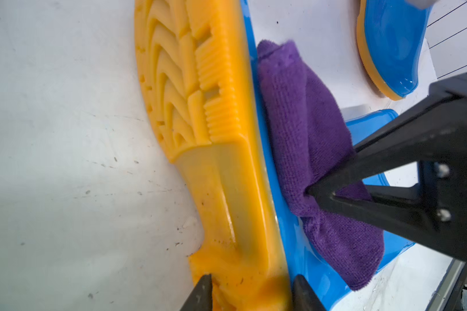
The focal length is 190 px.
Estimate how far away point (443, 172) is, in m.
0.08
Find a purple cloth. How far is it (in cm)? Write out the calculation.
Location: (300, 134)
Edges: (277, 45), (358, 289)
Span in pixels = √((358 − 277)² + (289 − 45)²) = 257 px
Real span ≈ 13.4 cm
Depth = focal length × real span / span in pixels = 190 × 13.4 / 257 = 9.9 cm
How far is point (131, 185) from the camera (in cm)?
11.4
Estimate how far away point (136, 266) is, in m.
0.11
